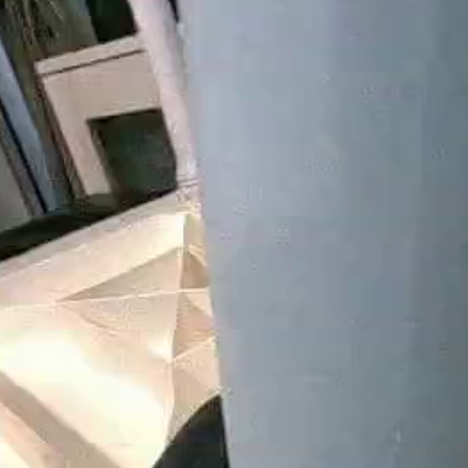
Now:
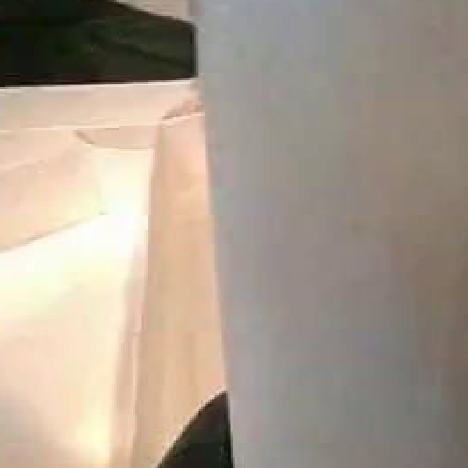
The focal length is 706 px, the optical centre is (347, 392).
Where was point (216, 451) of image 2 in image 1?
on the gripper
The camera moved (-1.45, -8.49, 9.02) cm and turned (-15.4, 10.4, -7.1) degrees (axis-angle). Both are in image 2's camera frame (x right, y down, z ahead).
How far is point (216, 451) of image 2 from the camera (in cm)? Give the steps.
Same point in image 1: it moves with the camera, so can't triangulate
Depth: about 8.2 cm
